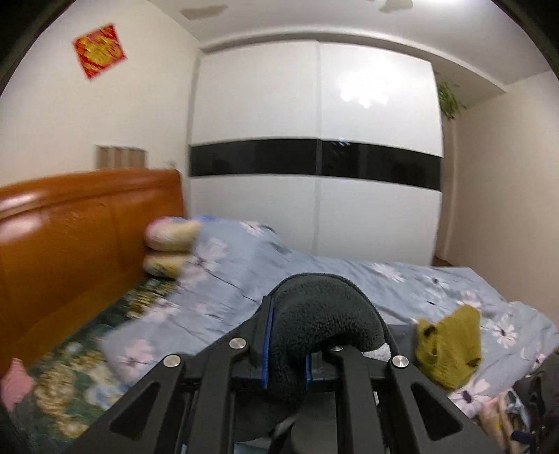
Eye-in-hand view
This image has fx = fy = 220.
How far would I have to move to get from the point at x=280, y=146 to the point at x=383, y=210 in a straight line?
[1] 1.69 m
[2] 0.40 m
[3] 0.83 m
[3] 0.83 m
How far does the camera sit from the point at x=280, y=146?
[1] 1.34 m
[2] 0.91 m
[1] 1.34 m
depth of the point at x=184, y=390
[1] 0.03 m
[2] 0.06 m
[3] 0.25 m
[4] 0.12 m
[2] 0.06 m
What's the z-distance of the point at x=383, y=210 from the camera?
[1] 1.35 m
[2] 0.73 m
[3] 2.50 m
[1] 1.35 m
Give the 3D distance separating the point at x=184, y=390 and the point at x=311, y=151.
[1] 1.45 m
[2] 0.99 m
[1] 1.45 m
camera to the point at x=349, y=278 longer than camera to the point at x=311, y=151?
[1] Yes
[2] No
[2] No
